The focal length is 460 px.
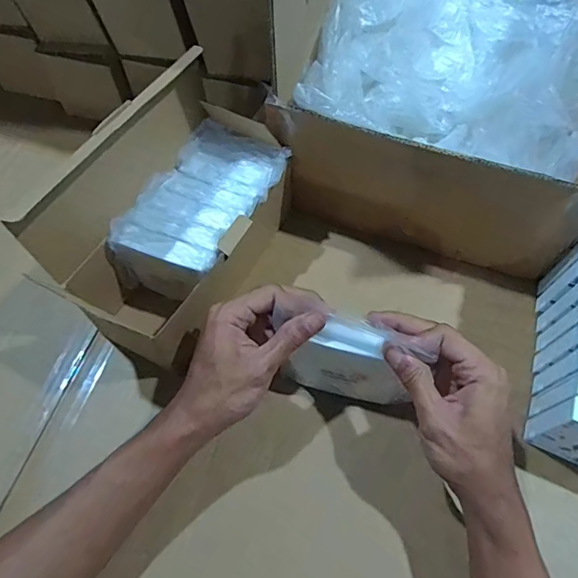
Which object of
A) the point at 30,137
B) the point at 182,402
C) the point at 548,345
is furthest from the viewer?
the point at 30,137

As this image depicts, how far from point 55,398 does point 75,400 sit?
0.059 feet

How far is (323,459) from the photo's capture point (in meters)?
0.409

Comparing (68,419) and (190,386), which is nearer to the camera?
(190,386)

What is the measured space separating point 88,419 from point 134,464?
0.344ft

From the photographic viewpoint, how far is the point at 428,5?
413mm

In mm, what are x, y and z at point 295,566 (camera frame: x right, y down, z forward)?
(7, 202, 376)

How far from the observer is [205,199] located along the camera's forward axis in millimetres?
417

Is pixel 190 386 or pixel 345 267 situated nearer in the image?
pixel 190 386

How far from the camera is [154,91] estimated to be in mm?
355

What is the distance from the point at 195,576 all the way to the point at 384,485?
0.159m

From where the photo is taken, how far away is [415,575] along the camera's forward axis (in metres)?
0.380

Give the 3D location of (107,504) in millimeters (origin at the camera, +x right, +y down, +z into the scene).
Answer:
(-121, 142, 345)

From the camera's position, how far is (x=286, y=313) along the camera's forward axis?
36.0cm

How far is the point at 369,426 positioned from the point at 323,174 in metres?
0.240

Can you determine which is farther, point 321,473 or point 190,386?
point 321,473

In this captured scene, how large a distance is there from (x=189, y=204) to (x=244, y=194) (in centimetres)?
5.0

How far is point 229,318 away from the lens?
1.182ft

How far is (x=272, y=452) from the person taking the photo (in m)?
0.419

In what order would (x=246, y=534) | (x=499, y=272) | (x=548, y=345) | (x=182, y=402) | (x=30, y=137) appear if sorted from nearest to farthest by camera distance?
(x=182, y=402) → (x=246, y=534) → (x=548, y=345) → (x=499, y=272) → (x=30, y=137)

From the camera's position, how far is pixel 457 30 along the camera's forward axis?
1.380 feet

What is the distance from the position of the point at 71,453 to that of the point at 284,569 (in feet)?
0.647

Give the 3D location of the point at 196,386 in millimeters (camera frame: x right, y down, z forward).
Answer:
(-66, 68, 355)
